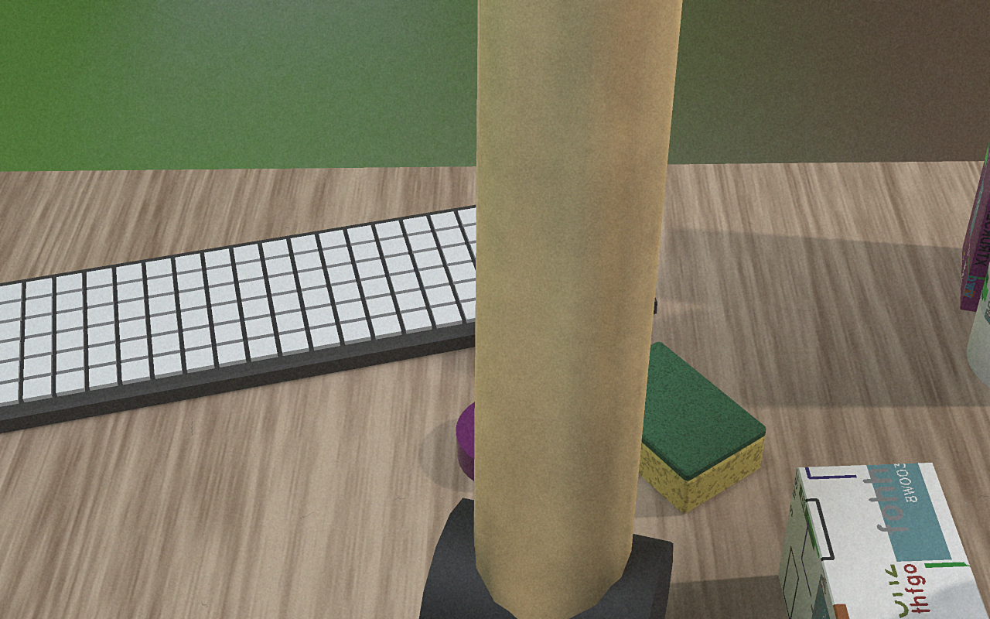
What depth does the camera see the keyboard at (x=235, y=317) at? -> 33.3 inches
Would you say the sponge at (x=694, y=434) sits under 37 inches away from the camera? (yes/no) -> yes
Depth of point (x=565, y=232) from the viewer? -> 17.3 inches
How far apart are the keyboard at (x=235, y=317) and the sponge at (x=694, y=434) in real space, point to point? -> 11.7 inches
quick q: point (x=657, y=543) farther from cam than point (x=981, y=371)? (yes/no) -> no
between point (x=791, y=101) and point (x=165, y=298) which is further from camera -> point (x=791, y=101)
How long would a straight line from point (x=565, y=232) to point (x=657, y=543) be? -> 7.0 inches
